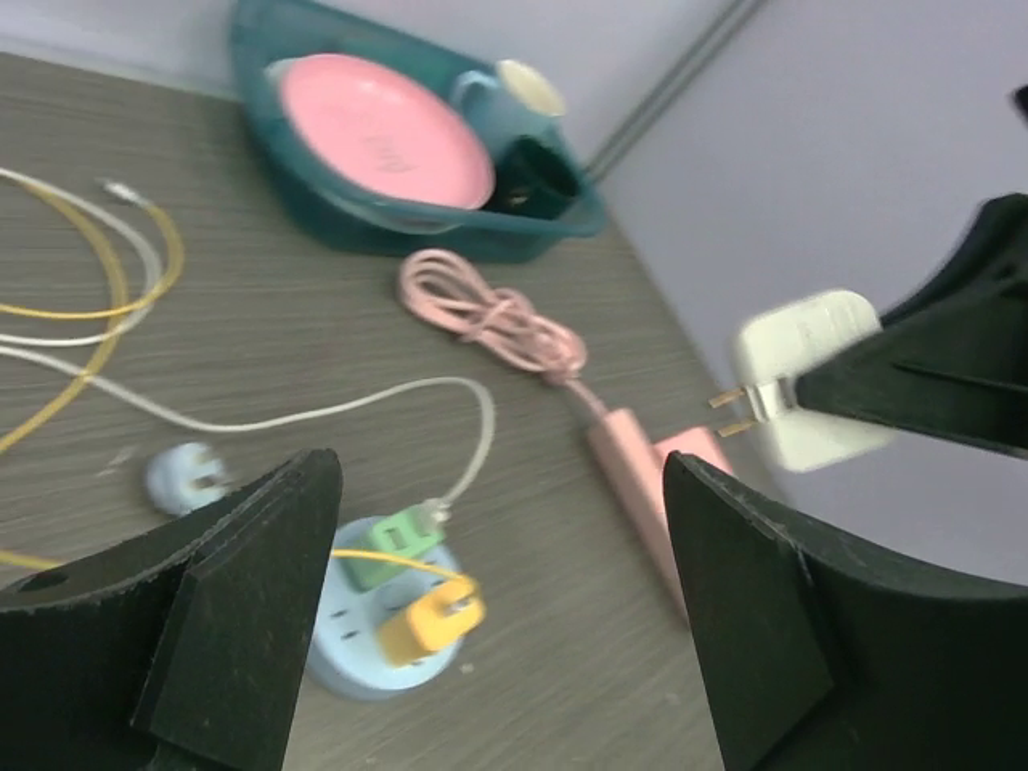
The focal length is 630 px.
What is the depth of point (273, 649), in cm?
10.7
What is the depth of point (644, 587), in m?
0.53
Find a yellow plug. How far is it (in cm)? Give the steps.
Position in the image: (440, 617)
Opposite edges: (385, 652), (477, 594)
Size in pixels = sqrt((477 - 385)^2 + (652 - 594)^2) = 109 px
True size: about 5.8 cm
Depth = focal length * true size / size in pixels = 630 * 5.8 / 109 = 33.5 cm
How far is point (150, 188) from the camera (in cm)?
45.1
